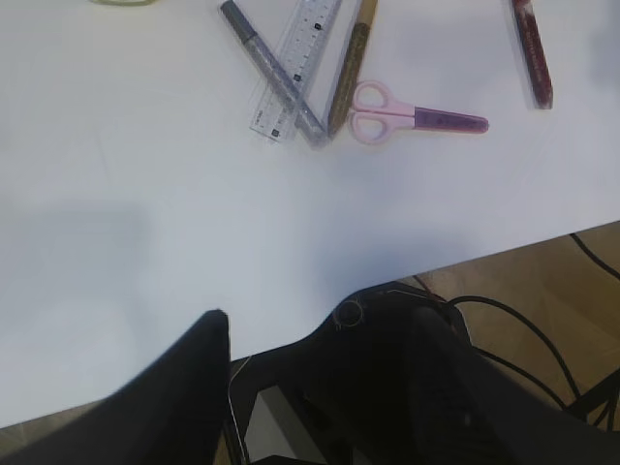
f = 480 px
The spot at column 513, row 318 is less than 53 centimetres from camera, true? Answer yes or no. No.
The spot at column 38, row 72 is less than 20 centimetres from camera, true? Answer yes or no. No.
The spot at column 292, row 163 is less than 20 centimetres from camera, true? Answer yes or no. No.
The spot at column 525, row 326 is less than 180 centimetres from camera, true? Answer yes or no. Yes.
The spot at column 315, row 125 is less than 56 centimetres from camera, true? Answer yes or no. Yes.
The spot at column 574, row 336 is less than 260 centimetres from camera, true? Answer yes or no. Yes.
